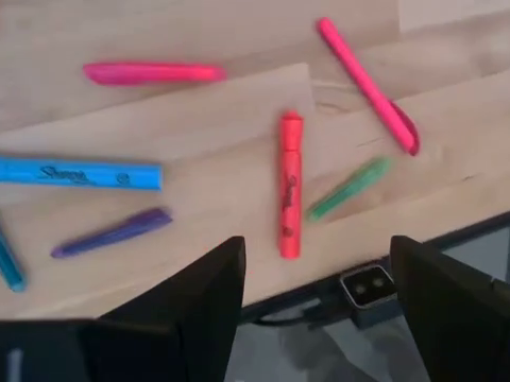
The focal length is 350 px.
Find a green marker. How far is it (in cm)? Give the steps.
Location: (347, 188)
Edge pixels: (308, 213), (390, 161)
Apparent size = √((390 − 308)² + (213 − 161)²) = 97 px
Real size ≈ 8.6 cm
Depth = focal length × real size / apparent size = 350 × 8.6 / 97 = 31.0 cm
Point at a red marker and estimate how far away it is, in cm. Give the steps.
Location: (291, 183)
Edge pixels: (290, 258), (291, 112)
Apparent size = √((291 − 290)² + (258 − 112)²) = 146 px
Real size ≈ 12.2 cm
Depth = focal length × real size / apparent size = 350 × 12.2 / 146 = 29.2 cm
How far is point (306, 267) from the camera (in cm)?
32.5
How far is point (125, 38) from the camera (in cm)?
22.1
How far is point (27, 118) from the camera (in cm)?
22.2
